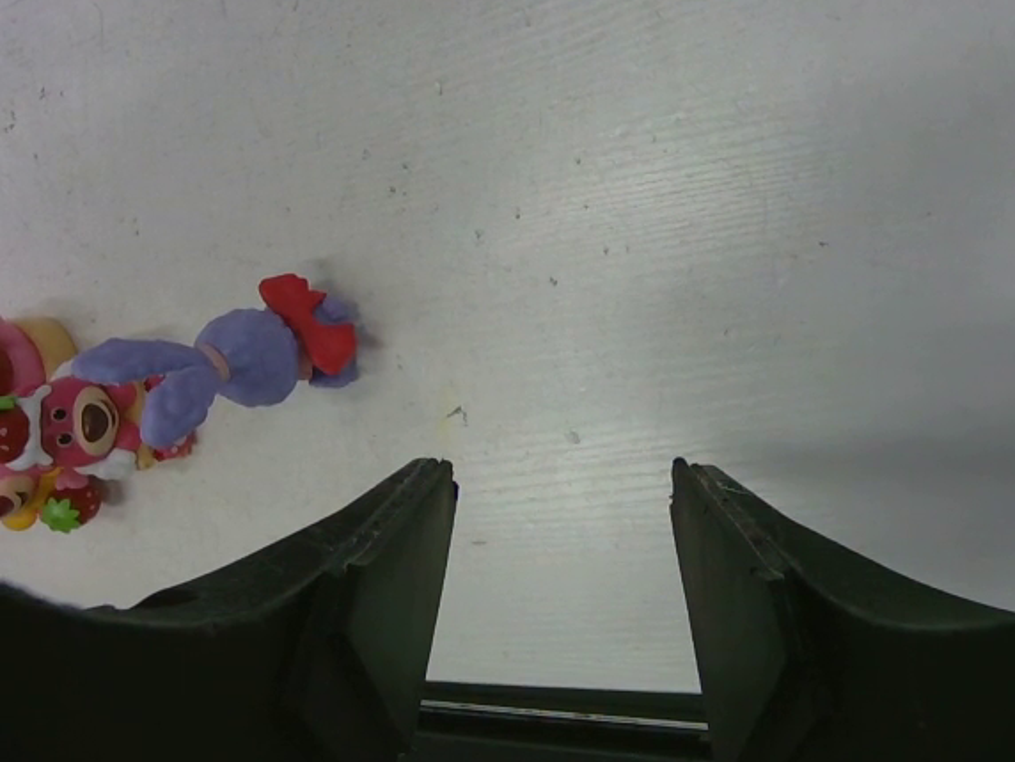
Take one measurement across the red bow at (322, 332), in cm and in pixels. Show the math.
Physical size ≈ 4.0 cm
Opposite edges: (279, 276), (347, 363)
Size in pixels = √((347 − 279)² + (363 − 276)²) = 110 px
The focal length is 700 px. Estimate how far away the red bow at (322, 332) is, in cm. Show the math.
Distance from the camera = focal length × physical size / size in pixels = 700 × 4.0 / 110 = 25.5 cm
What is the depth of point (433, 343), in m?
0.257
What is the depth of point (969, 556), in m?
0.204
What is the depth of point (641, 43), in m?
0.219
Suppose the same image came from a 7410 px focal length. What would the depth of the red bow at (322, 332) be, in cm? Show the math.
Distance from the camera = focal length × physical size / size in pixels = 7410 × 4.0 / 110 = 269.5 cm
